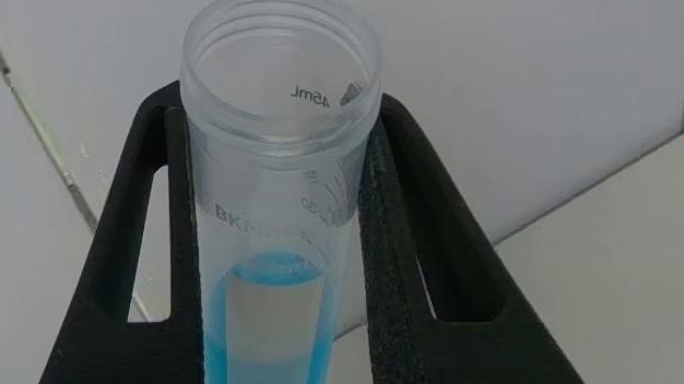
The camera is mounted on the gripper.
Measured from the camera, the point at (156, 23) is 0.29 metres away.
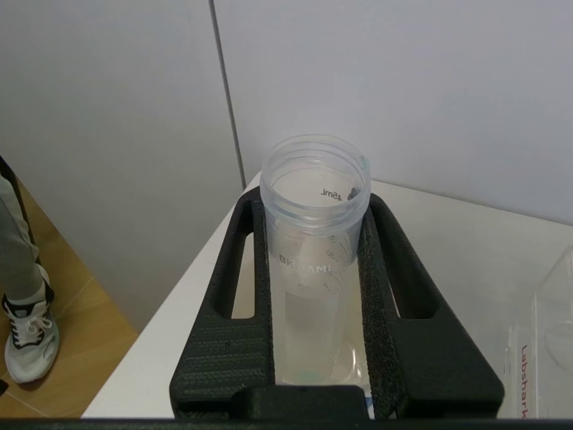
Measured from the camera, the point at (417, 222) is 0.30 metres away.
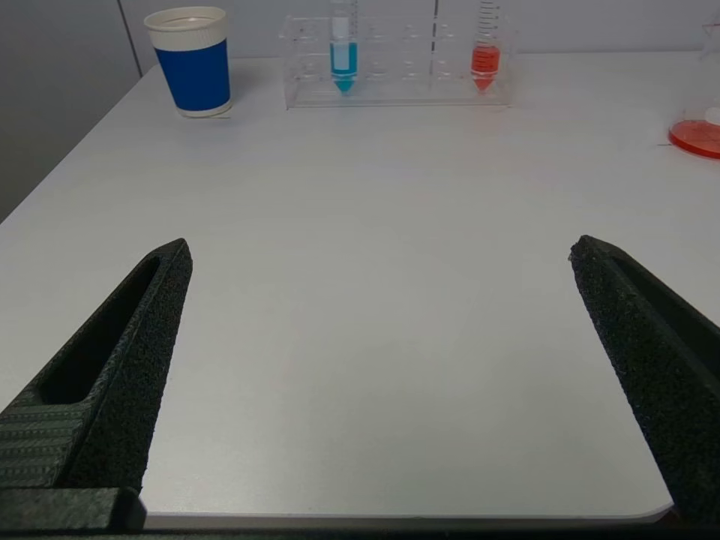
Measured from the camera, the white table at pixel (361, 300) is 0.30 metres away.
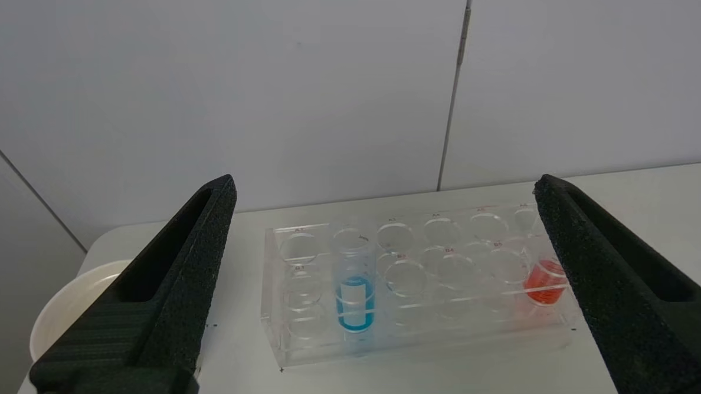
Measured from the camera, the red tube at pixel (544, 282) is 0.29 metres away.
